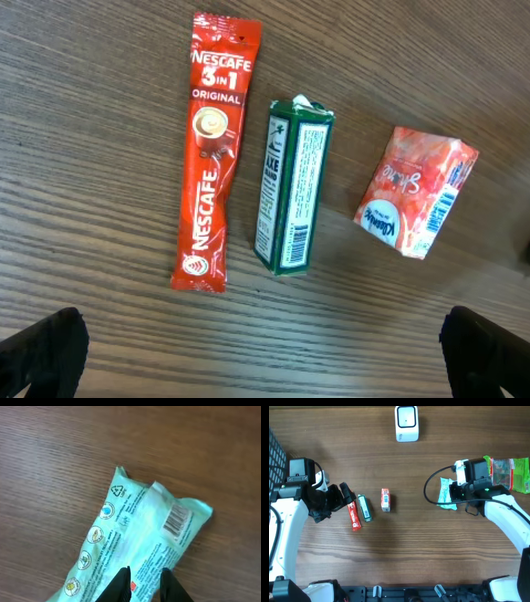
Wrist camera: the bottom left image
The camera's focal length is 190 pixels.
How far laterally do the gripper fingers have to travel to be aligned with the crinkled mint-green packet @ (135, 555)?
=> 0.7 cm left
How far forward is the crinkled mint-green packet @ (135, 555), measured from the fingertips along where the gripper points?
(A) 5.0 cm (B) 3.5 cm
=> B
